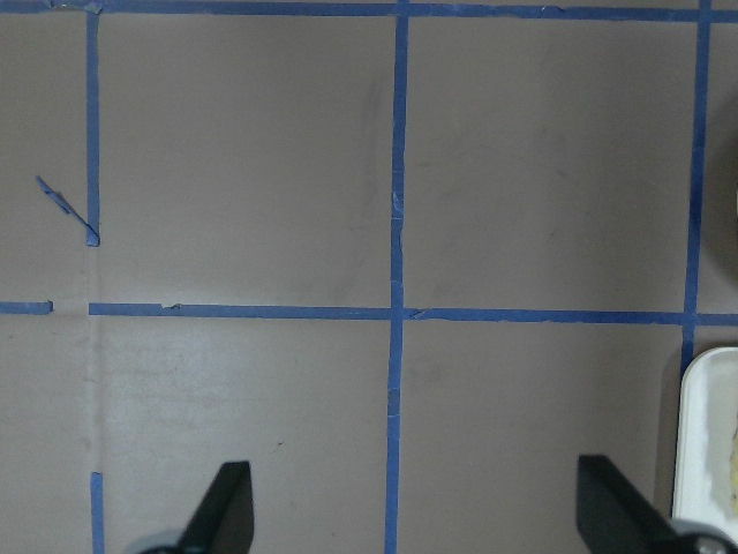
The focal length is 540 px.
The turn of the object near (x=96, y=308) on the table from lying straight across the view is 1°.
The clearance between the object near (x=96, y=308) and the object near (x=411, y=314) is 13 mm.
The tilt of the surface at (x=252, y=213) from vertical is 90°.
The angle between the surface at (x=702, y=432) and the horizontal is 2°.
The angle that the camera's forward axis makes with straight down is 4°.
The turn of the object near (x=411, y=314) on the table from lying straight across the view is 1°.
